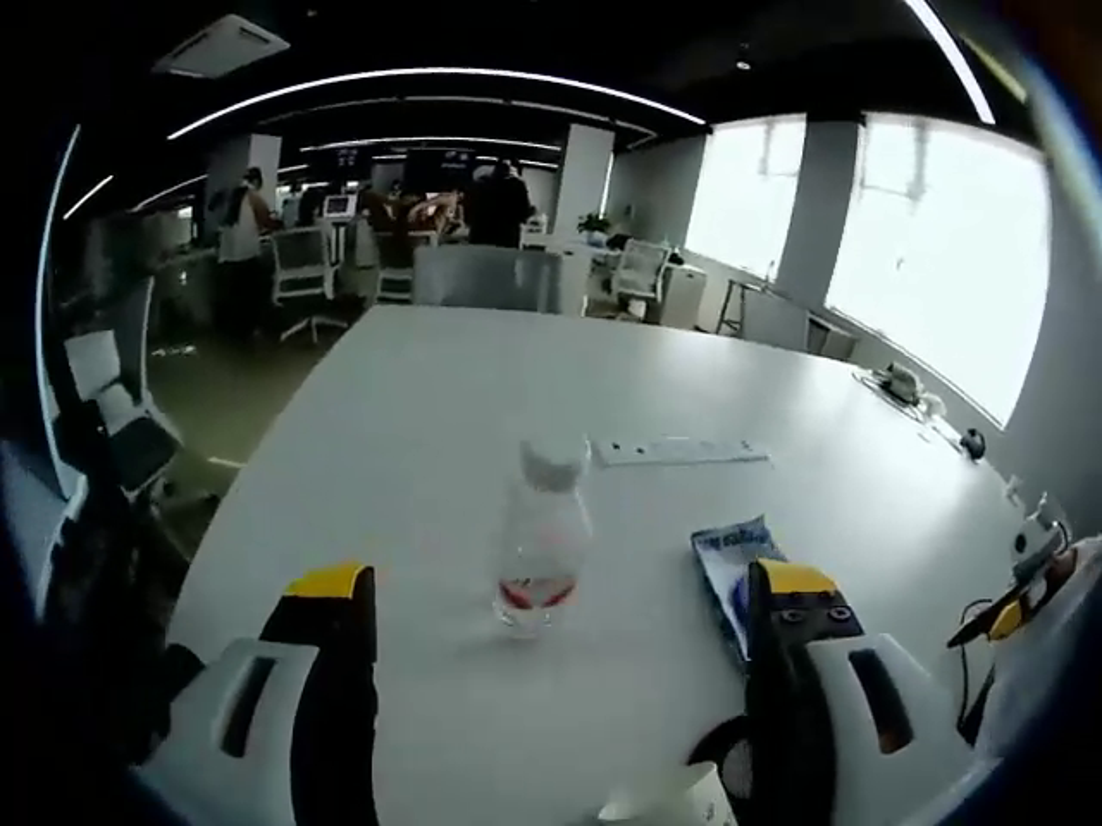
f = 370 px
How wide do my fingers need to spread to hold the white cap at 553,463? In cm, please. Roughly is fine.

About 3cm

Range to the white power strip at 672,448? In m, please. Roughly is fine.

About 0.49m

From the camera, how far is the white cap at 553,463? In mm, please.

About 157mm

